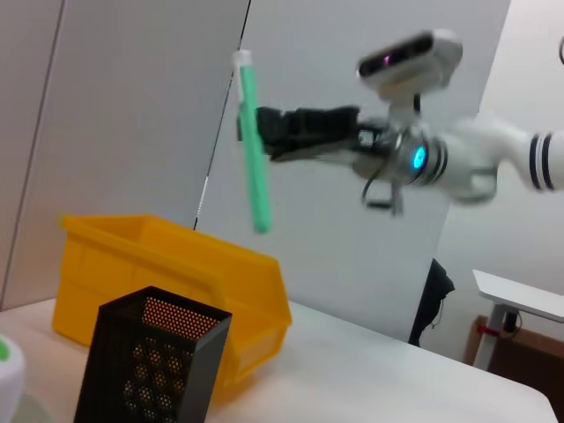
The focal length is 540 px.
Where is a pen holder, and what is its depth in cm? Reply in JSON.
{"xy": [150, 361], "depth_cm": 34.6}
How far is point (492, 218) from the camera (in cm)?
252.6
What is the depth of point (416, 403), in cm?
60.3
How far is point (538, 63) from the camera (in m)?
2.471
